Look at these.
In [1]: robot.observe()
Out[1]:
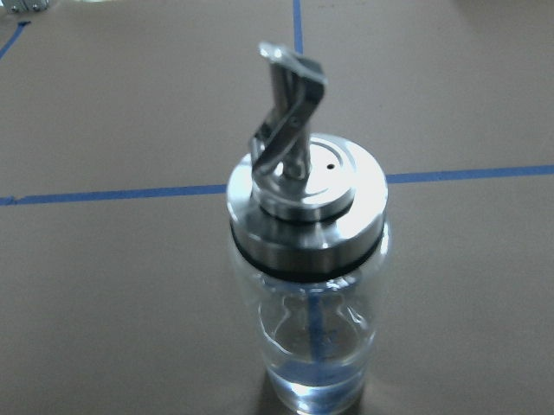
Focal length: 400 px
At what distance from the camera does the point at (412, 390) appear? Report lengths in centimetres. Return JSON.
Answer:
{"value_cm": 23.7}
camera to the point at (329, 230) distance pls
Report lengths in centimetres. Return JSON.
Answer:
{"value_cm": 11.4}
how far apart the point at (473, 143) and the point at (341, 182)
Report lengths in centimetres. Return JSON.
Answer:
{"value_cm": 29.9}
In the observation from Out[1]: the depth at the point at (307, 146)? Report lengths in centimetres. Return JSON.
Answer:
{"value_cm": 11.1}
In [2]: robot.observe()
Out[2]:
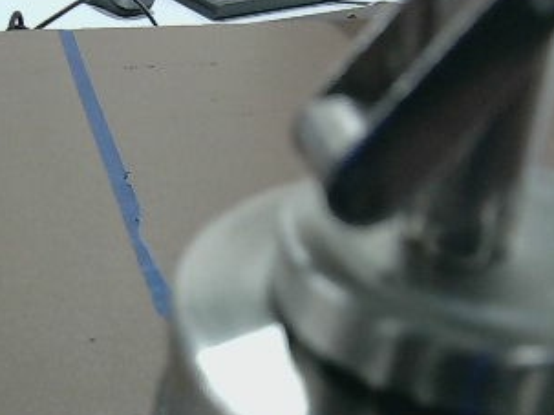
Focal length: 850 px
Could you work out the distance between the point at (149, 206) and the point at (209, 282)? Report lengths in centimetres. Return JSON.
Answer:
{"value_cm": 21.5}
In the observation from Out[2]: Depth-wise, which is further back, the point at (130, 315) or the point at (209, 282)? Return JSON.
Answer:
{"value": "point at (130, 315)"}
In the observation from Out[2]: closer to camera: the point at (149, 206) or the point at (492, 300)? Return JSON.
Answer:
{"value": "point at (492, 300)"}
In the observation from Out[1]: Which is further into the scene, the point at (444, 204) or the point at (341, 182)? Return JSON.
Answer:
{"value": "point at (444, 204)"}
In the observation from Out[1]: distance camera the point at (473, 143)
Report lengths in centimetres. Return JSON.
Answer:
{"value_cm": 36.4}
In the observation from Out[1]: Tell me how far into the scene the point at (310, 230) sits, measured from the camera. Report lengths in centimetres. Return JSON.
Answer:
{"value_cm": 11.4}
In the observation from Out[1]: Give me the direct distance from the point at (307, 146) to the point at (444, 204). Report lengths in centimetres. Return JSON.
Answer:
{"value_cm": 24.6}
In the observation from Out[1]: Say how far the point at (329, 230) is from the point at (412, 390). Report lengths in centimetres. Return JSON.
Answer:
{"value_cm": 17.3}
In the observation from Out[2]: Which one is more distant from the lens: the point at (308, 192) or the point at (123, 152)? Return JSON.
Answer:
{"value": "point at (123, 152)"}
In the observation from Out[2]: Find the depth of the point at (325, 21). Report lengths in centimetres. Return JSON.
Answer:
{"value_cm": 67.6}
